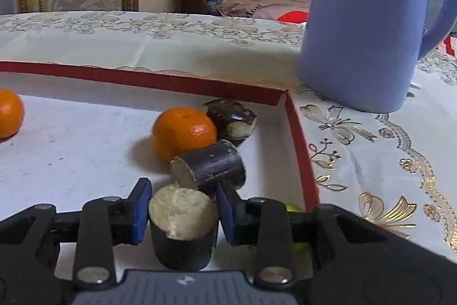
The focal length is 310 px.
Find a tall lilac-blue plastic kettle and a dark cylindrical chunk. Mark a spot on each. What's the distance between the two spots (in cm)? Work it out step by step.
Tall lilac-blue plastic kettle: at (368, 32), depth ≈ 26.8 cm
Dark cylindrical chunk: at (201, 168), depth ≈ 16.2 cm
Offset across the image ≈ 20.7 cm
Depth offset = 26.8 − 16.2 = 10.6 cm
Straight-line distance = √(offset across the image² + depth offset²) = √(20.7² + 10.6²) = 23.3 cm
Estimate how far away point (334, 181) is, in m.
0.205
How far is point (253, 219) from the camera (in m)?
0.095
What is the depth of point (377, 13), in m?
0.258
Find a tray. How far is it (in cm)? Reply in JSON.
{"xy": [80, 145], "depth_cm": 22.7}
